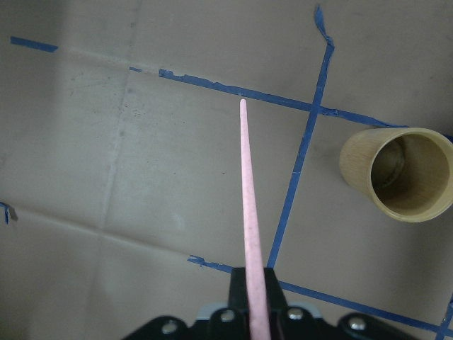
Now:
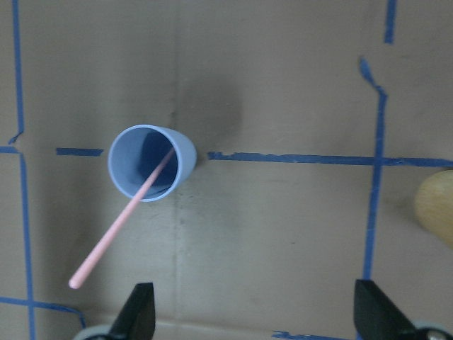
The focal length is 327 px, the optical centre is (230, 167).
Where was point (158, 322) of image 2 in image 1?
[82, 229]
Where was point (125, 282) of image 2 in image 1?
[56, 184]
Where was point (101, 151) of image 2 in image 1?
[55, 48]
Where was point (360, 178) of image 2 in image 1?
[296, 122]
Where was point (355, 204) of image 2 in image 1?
[287, 145]
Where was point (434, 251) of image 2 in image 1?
[347, 203]
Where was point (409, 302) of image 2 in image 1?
[316, 246]
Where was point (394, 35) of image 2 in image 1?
out of view
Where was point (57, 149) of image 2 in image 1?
[12, 38]
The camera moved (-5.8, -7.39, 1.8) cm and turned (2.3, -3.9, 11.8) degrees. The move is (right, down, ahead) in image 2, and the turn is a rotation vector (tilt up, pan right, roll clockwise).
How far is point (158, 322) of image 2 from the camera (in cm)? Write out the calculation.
Match in image 1: (82, 229)
Lens distortion: small
With the camera's turn undone = (82, 229) rotated by (-2.3, 3.9, -11.8) degrees = (123, 267)
Disparity in y = 267 - 322 = -55 px
Pixels from centre = 267 - 167 = 100 px
Depth = (focal length · move down - pixels from centre · move ahead) / disparity = (327 · (-7.39) - 100 · 1.8) / (-55) = (-2416.53 - 180) / (-55) = -2596.53 / (-55) = 47.2 cm
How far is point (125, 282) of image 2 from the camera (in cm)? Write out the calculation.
Match in image 1: (56, 184)
Lens distortion: small
With the camera's turn undone = (56, 184) rotated by (-2.3, 3.9, -11.8) degrees = (91, 228)
Disparity in y = 228 - 282 = -54 px
Pixels from centre = 228 - 167 = 61 px
Depth = (focal length · move down - pixels from centre · move ahead) / disparity = (327 · (-7.39) - 61 · 1.8) / (-54) = (-2416.53 - 109.8) / (-54) = -2526.33 / (-54) = 46.8 cm
